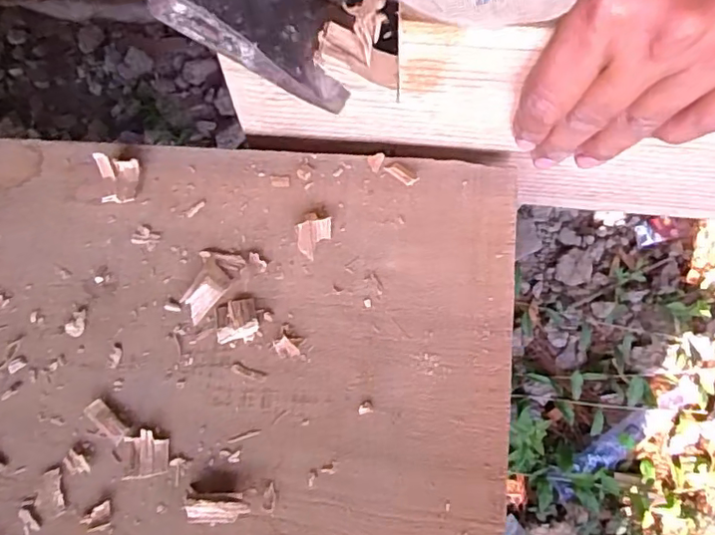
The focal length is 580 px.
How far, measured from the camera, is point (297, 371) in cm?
26.1

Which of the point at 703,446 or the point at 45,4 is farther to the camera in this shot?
the point at 45,4

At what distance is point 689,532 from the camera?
48.50 inches

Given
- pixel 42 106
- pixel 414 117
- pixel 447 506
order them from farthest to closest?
1. pixel 42 106
2. pixel 414 117
3. pixel 447 506

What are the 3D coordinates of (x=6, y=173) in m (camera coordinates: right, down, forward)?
(-0.185, -0.049, 0.306)

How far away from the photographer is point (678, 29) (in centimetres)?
19.5

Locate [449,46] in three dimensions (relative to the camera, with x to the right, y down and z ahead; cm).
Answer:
(3.8, -9.2, 24.2)

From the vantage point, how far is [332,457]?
0.807 feet

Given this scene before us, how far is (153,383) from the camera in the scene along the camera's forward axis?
263mm

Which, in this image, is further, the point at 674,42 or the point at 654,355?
the point at 654,355

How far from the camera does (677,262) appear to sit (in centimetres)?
131.1

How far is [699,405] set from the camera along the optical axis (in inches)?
49.12

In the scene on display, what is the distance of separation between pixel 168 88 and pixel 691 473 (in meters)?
1.529

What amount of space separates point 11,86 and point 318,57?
1.577 meters

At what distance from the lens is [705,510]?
4.072 feet

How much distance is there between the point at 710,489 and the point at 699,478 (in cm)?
3.4

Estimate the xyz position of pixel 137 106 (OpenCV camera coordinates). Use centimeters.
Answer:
(-56.0, -41.0, 147.7)

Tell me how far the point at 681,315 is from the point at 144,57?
1.446 metres

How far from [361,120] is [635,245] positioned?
3.952ft

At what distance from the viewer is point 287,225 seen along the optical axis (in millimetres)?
288

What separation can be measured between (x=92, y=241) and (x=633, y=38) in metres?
0.253

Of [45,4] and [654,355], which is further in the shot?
[45,4]

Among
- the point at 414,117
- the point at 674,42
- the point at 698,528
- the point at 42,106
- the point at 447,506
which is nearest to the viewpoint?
the point at 674,42
